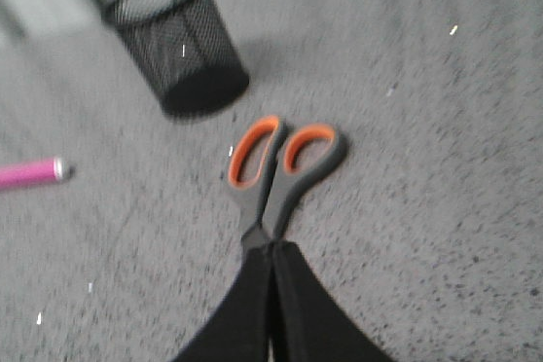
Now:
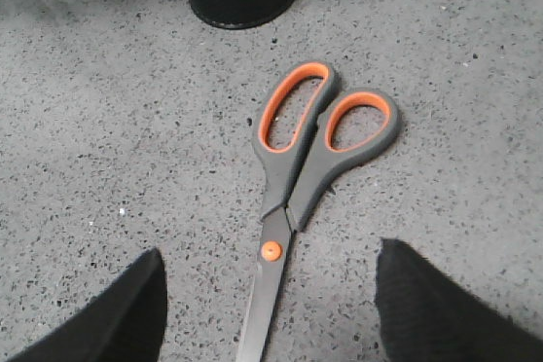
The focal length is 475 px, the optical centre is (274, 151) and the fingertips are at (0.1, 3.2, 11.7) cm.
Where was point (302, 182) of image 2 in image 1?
[271, 202]
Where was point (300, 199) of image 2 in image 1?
[271, 215]
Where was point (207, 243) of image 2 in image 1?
[197, 274]
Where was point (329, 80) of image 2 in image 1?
[279, 127]
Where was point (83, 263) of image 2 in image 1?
[85, 320]
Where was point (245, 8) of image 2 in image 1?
[207, 104]
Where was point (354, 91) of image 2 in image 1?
[302, 130]
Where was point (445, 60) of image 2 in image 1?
[372, 95]
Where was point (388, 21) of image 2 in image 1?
[322, 82]
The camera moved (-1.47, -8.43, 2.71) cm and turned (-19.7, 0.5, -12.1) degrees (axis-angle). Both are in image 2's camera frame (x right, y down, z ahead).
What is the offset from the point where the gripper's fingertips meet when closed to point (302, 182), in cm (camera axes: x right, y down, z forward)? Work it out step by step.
In image 1: (271, 202)
Lens distortion: small
Corrected for the turn = (271, 202) rotated by (19.7, -0.5, 12.1) degrees = (273, 35)
Shift in y = 35 - 182 = -147 px
Pixels from centre = 35 - 151 = -116 px
Depth = (focal length * move down - pixels from centre * move ahead) / shift = (475 * (-8.43) - (-116) * 2.71) / (-147) = (-4004.25 - (-314.36)) / (-147) = -3689.89 / (-147) = 25.1 cm
Right of the camera = (x - centre x) * depth / focal length = (302 - 274) * 25.1 / 475 = 1.5 cm
Down from the camera = (y - centre y) * depth / focal length = (182 - 151) * 25.1 / 475 = 1.6 cm
Offset = (right, down, depth) - fingertips = (1.5, 1.6, 25.1) - (0.1, 3.2, 11.7) = (1.4, -1.6, 13.4) cm
Between the fingers? no
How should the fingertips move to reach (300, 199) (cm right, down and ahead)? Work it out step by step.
In image 1: (271, 215)
Lens distortion: small
Corrected for the turn = (271, 215) rotated by (19.7, -0.5, 12.1) degrees = (271, 48)
Shift in y = 48 - 199 = -151 px
Pixels from centre = 48 - 151 = -103 px
Depth = (focal length * move down - pixels from centre * move ahead) / shift = (475 * (-8.43) - (-103) * 2.71) / (-151) = (-4004.25 - (-279.13)) / (-151) = -3725.12 / (-151) = 24.7 cm
Right of the camera = (x - centre x) * depth / focal length = (300 - 274) * 24.7 / 475 = 1.4 cm
Down from the camera = (y - centre y) * depth / focal length = (199 - 151) * 24.7 / 475 = 2.5 cm
Offset = (right, down, depth) - fingertips = (1.4, 2.5, 24.7) - (0.1, 3.2, 11.7) = (1.3, -0.7, 13.0) cm
Between the fingers? no
